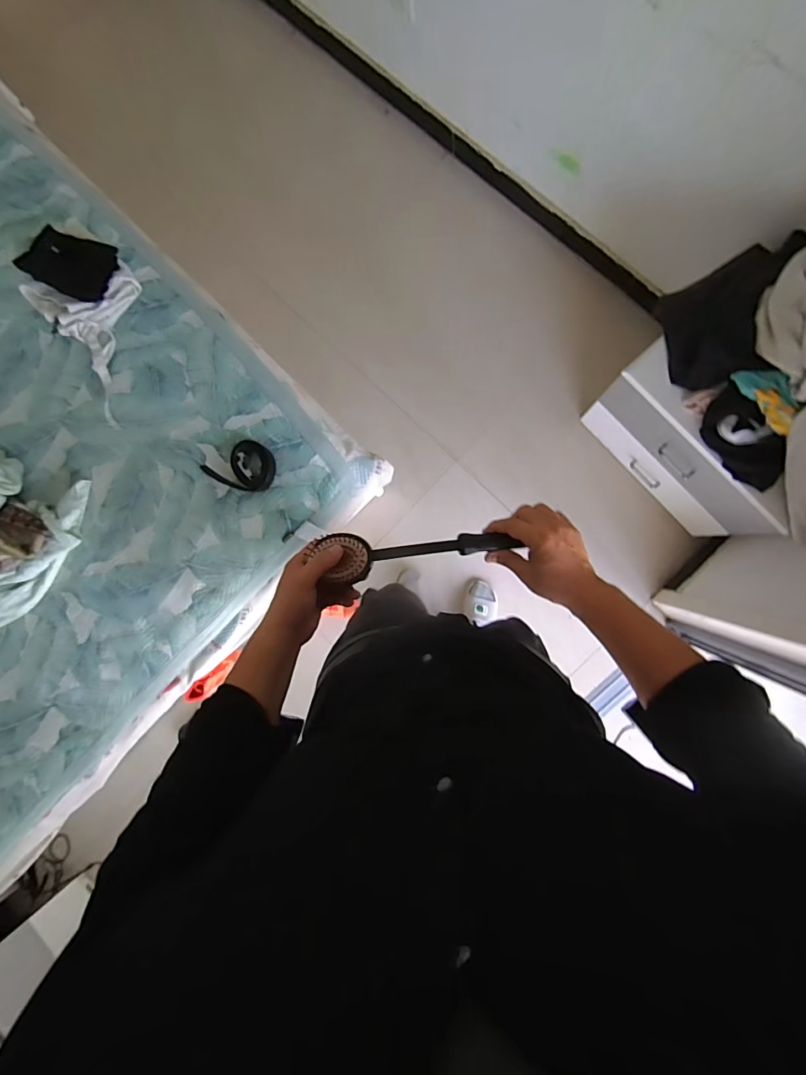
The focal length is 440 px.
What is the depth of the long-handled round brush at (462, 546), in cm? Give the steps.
Opposite edges: (308, 550), (524, 548)
Actual span parallel to the image plane ≈ 29.0 cm
Span in the image = √((524 - 308)² + (550 - 548)²) = 216 px
Distance = focal length × actual span / span in the image = 440 × 29.0 / 216 = 59.1 cm
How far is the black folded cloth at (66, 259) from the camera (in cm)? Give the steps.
Opposite edges: (18, 255), (102, 300)
Actual span parallel to the image plane ≈ 26.3 cm
Span in the image = √((102 - 18)² + (300 - 255)²) = 95 px
Distance = focal length × actual span / span in the image = 440 × 26.3 / 95 = 121.8 cm
